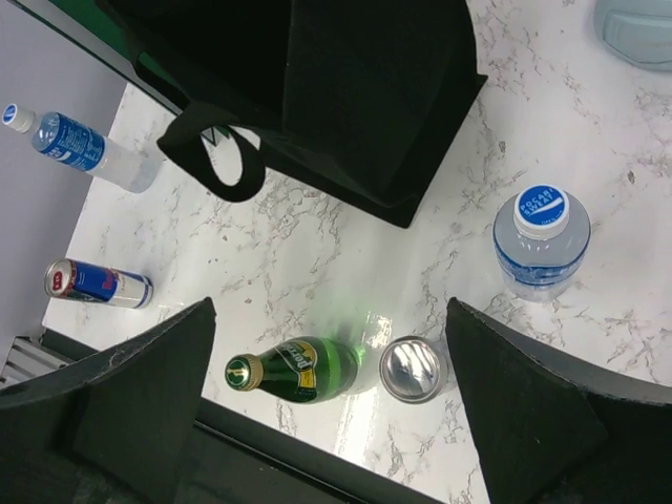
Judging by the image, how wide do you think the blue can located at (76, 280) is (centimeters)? 4.7 cm
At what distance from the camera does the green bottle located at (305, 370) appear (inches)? 14.6 in
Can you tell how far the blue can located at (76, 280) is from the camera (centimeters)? 51.9 cm
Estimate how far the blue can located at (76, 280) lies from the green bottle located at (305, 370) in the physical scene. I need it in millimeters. 344 mm
